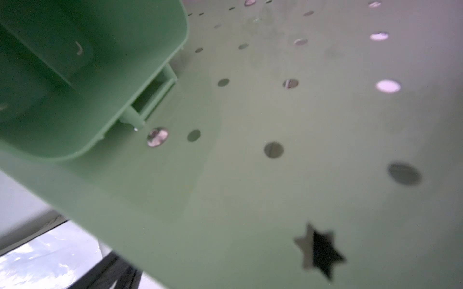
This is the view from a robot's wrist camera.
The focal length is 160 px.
### Exercise: find the lateral displacement from the fingertips to the star cut-out. (Unit: cm)
Right 2.6 centimetres

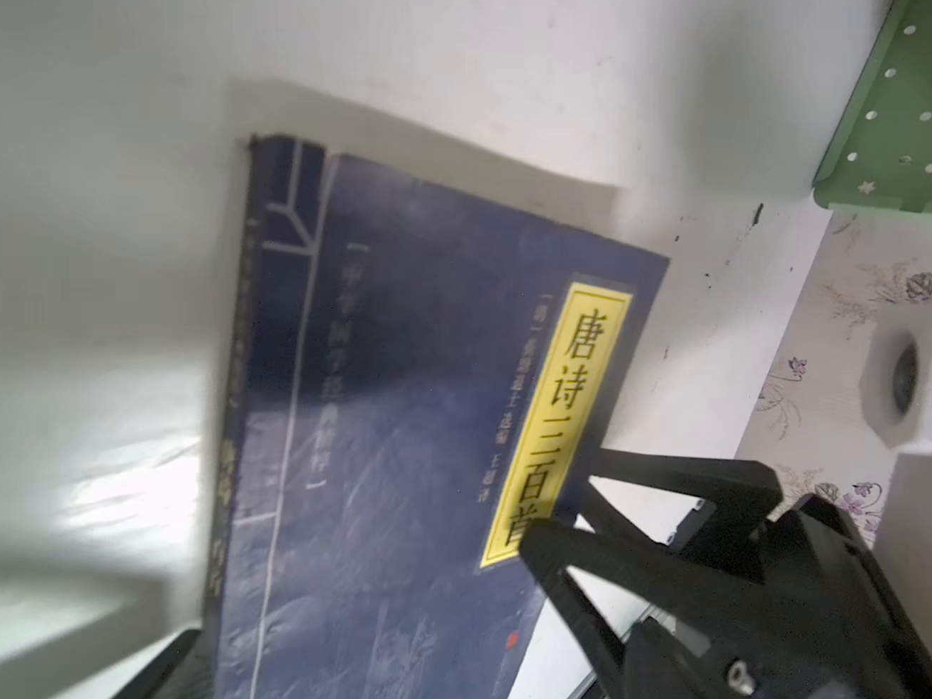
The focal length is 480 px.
### Exercise: find the lateral displacement from the fingertips to the navy book. (Unit: cm)
Right 0.5 centimetres

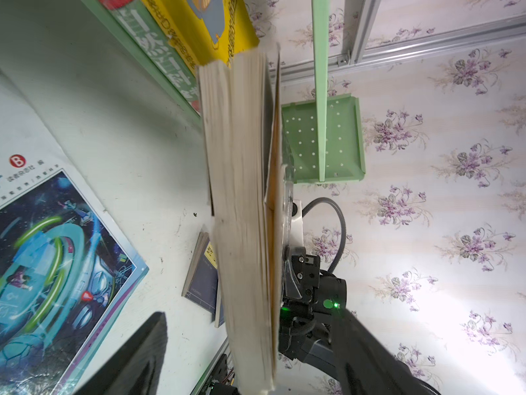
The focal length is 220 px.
### Exercise: find the lateral displacement from the fingertips to the yellow book. (Unit: cm)
Left 3.7 centimetres

